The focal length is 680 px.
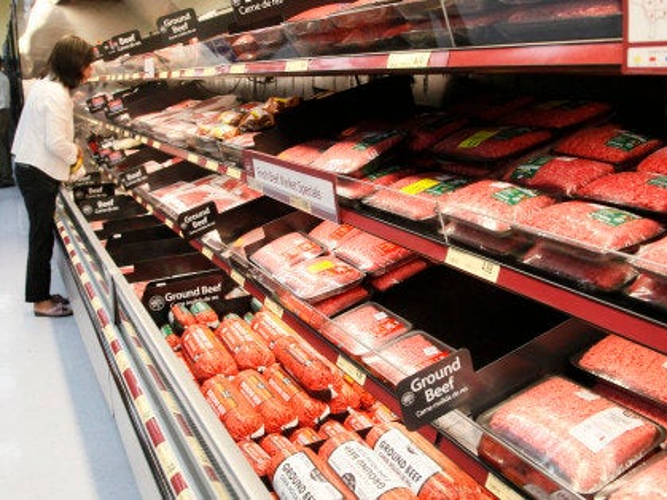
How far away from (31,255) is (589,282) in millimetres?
4046

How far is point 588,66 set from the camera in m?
1.03

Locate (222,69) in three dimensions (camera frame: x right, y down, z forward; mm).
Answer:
(-418, -682, 2579)

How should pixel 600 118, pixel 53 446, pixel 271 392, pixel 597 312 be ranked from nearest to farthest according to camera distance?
pixel 597 312
pixel 600 118
pixel 271 392
pixel 53 446

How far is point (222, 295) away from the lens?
10.1 feet

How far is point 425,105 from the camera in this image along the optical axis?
2.61m

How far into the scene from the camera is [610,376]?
1.39 meters

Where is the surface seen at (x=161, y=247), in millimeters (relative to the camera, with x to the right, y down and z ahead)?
(-901, -13, 3617)

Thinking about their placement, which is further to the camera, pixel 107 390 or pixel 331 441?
pixel 107 390

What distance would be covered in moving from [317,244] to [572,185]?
1.06m

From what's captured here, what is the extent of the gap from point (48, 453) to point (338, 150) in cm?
188

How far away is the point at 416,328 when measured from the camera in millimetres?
1909

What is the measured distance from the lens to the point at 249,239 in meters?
2.52

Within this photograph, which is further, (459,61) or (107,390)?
(107,390)

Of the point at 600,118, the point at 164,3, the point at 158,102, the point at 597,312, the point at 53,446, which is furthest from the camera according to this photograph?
the point at 164,3

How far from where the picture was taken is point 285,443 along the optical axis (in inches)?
77.1

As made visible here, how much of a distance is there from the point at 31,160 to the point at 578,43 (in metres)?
3.87

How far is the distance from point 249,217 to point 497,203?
4.52ft

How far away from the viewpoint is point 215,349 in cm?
253

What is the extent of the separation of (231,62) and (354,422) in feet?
4.76

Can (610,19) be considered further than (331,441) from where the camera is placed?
No

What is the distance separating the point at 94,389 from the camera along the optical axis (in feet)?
11.5

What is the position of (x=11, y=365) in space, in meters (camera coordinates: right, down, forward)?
(-1.77, 0.64, 3.85)
